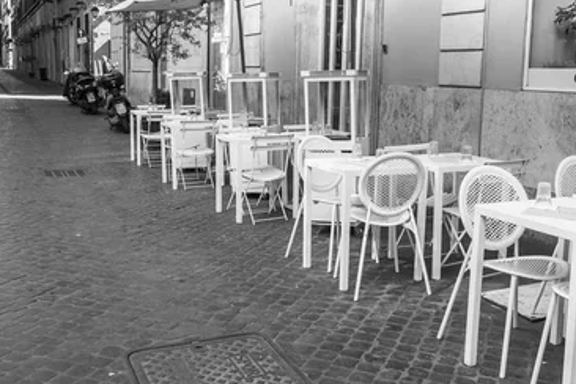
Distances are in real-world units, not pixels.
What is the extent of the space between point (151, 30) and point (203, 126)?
531 cm

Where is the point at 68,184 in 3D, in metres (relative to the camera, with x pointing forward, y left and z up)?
(8.70, 2.66, 0.09)

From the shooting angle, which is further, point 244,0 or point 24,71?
point 24,71

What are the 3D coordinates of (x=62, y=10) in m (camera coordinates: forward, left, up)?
(35.90, 11.44, 9.23)

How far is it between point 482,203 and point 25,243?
3870mm

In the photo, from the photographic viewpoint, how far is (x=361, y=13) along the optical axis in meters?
8.53

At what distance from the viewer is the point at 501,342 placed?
3841 millimetres

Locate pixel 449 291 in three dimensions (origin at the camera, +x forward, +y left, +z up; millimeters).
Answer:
(4694, -1076, -665)

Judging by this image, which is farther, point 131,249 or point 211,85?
point 211,85

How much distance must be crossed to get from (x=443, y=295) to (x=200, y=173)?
5716 millimetres

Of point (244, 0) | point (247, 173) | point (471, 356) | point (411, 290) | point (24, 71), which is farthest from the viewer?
point (24, 71)

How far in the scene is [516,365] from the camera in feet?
11.6

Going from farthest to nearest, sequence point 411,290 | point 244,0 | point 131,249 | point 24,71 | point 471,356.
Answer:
point 24,71 → point 244,0 → point 131,249 → point 411,290 → point 471,356

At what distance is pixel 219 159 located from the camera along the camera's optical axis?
724 centimetres

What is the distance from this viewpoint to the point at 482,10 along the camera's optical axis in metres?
6.79

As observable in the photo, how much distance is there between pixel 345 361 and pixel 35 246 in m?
3.24

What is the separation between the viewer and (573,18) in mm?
5960

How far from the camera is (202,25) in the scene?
1375 centimetres

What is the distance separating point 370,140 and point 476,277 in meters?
4.16

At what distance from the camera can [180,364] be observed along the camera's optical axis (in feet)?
11.7

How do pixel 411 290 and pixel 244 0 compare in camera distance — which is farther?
pixel 244 0

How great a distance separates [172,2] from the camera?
31.8 feet

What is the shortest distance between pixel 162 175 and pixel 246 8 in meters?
4.35
